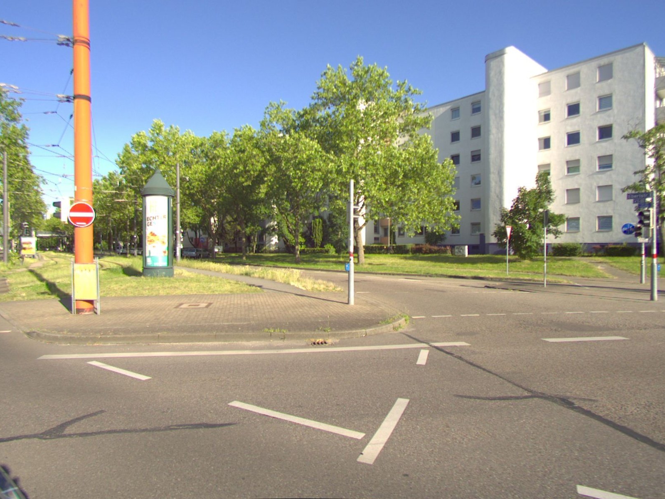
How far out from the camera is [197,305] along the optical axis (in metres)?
11.3

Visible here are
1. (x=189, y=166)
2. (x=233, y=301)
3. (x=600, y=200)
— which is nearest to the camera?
(x=233, y=301)

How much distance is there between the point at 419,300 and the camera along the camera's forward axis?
12857mm

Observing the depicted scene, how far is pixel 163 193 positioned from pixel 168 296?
8800 millimetres

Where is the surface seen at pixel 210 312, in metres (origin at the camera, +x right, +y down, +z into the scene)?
(-3.02, 1.53, 10.09)

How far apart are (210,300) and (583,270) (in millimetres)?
25139

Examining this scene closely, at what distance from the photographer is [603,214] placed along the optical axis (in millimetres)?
40524

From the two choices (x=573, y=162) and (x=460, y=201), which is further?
(x=460, y=201)

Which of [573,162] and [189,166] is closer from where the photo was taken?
[573,162]

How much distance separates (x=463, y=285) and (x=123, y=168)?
48.9m

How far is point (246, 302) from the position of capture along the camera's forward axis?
11817 millimetres

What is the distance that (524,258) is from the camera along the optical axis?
33.9 meters

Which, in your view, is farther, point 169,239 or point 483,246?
point 483,246

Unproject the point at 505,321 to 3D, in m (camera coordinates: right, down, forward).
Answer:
(3.69, 1.51, 9.20)

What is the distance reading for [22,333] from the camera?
25.1ft

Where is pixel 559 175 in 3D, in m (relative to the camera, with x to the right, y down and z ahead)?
(22.65, -7.24, 43.23)

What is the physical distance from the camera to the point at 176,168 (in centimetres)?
3914

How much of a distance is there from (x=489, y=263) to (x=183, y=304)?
95.3 feet

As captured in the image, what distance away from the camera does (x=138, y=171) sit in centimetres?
3777

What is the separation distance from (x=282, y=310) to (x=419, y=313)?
3.39 m

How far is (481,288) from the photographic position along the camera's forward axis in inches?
696

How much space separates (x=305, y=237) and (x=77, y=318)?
58.7 meters

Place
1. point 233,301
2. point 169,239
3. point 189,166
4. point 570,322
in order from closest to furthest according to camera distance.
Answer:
point 570,322 < point 233,301 < point 169,239 < point 189,166
